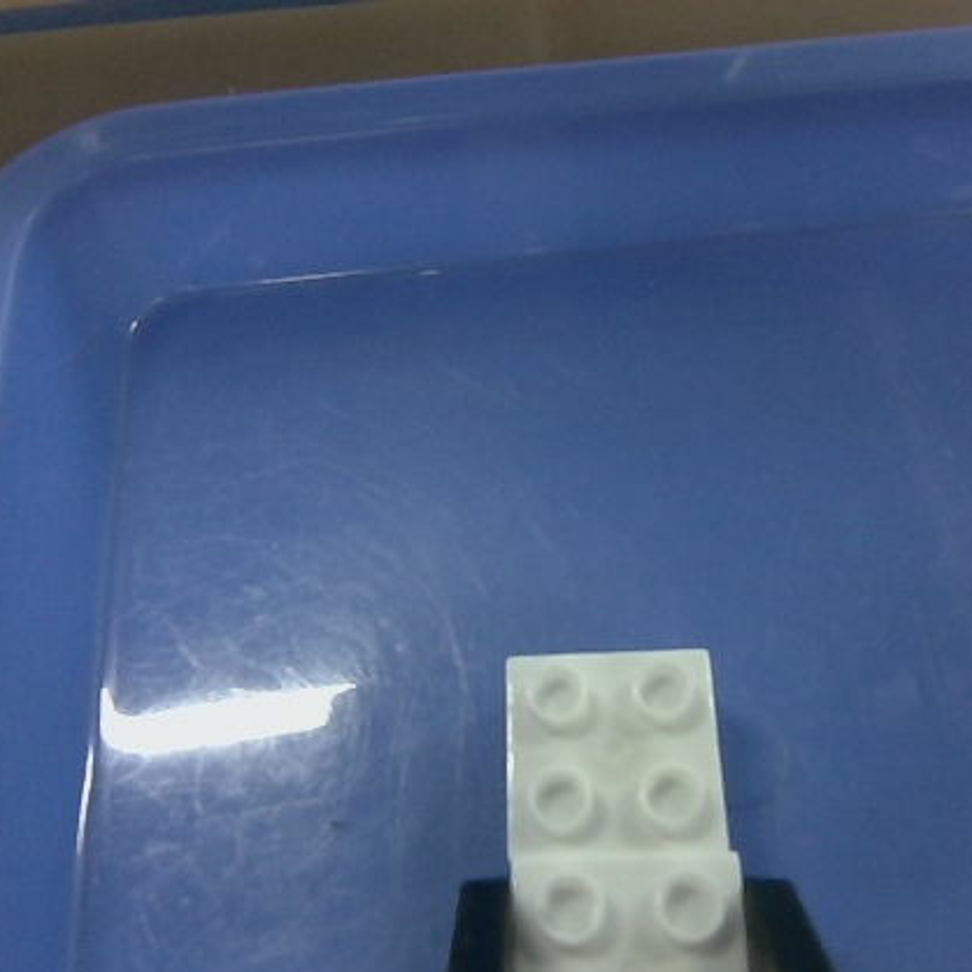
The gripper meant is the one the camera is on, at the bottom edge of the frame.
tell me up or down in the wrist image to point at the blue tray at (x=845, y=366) Head up to aim at the blue tray.
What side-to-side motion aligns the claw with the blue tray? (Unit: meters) About 0.047 m right.
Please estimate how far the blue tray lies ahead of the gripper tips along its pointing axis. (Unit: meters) That'd be 0.064 m.
